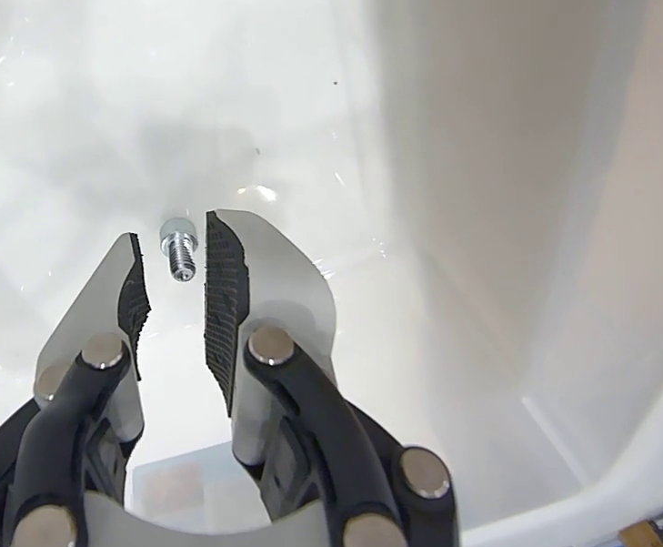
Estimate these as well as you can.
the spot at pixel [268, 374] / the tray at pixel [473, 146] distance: 7 centimeters.
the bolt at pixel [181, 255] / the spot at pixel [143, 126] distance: 4 centimeters.
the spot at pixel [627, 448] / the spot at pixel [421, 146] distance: 8 centimeters.
